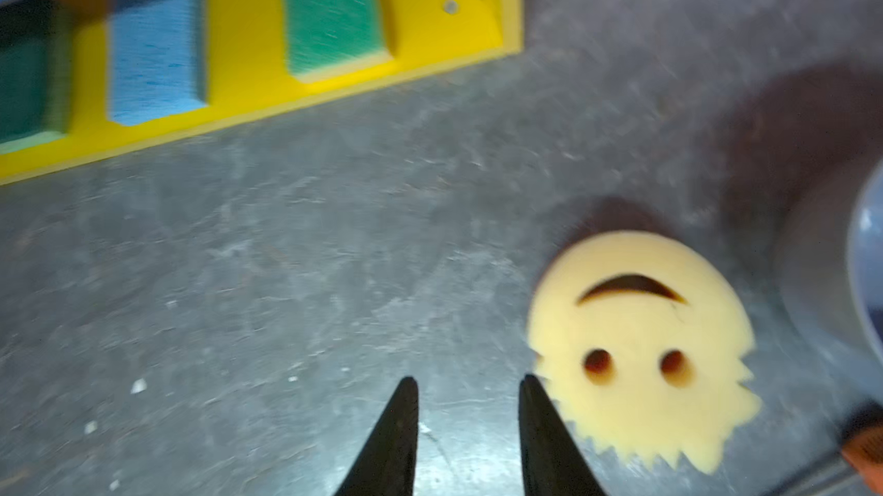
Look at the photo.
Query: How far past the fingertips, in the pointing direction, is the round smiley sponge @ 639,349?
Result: 5.7cm.
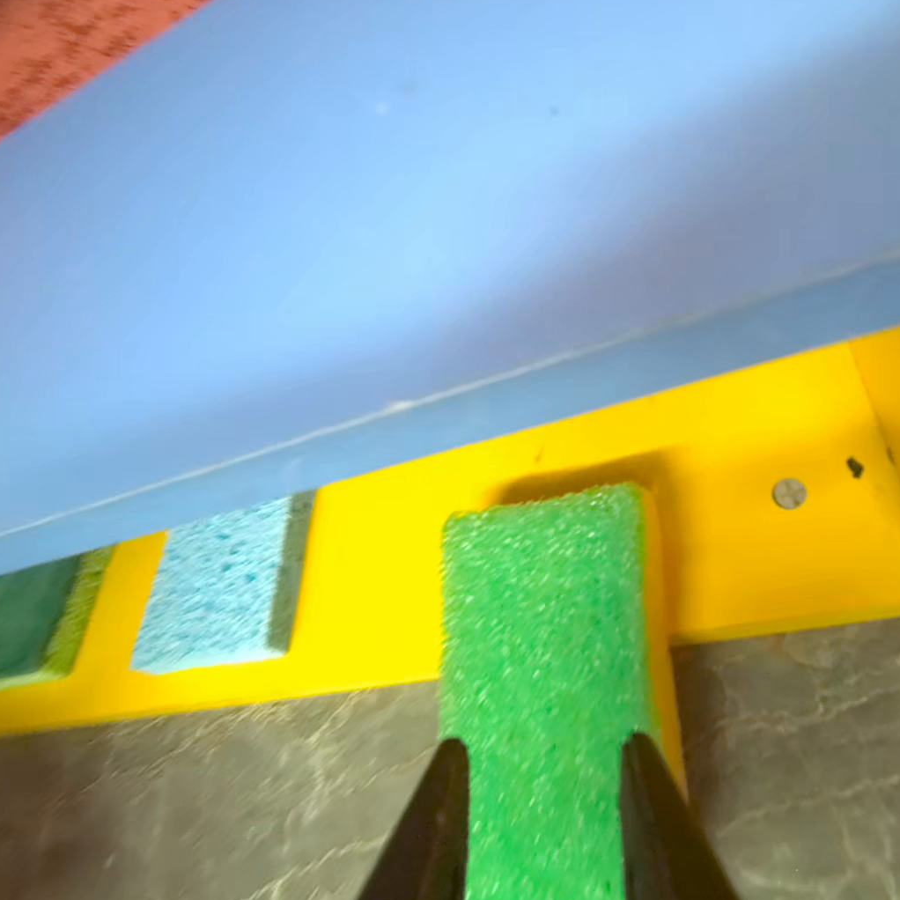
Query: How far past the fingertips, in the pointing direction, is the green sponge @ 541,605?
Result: 7.6cm.
